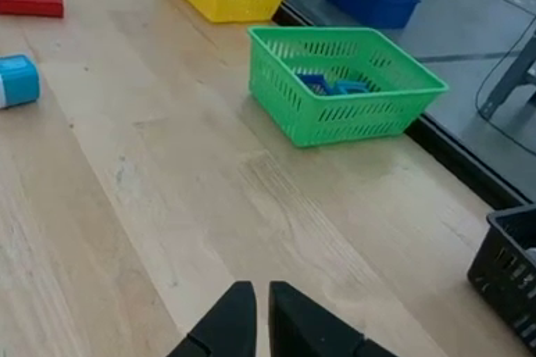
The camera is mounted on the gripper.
1. Moving the blue-and-white plug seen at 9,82 horizontally to reach the green tray seen at 342,53: right or left?
Right.
2. Does the width of the green tray seen at 342,53 exceed 40 cm?
No.
